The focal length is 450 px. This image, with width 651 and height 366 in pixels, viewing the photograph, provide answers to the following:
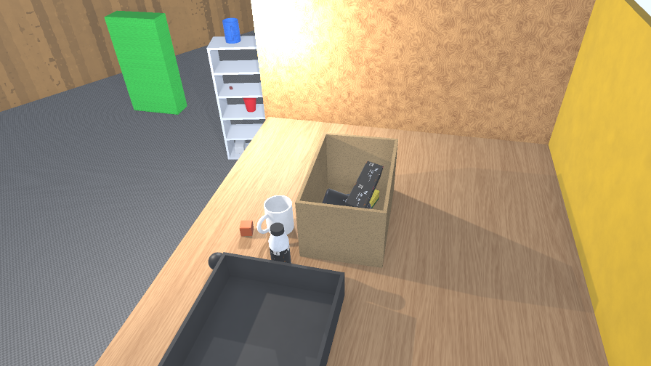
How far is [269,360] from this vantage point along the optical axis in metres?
0.862

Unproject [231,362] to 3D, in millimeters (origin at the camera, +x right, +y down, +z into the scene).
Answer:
(-182, 346, 862)

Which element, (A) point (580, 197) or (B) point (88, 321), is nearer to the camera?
(A) point (580, 197)

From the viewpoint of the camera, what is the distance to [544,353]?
86.2 cm

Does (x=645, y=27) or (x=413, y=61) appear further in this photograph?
(x=413, y=61)

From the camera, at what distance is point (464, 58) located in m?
1.339

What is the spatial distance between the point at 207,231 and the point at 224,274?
19.4 cm

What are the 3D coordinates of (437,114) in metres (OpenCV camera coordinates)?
(0.369, -0.226, 1.469)

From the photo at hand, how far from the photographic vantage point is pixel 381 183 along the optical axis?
4.141 ft

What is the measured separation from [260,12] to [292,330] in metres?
0.981

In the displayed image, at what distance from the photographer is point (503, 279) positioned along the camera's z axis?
1007mm

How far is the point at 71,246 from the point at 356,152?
168.1 cm

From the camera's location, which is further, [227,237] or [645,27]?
[227,237]

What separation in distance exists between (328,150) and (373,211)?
33.6 cm

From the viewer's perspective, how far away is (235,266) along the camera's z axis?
100.6 cm

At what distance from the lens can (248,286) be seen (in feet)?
3.305

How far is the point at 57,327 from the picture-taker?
5.942 ft
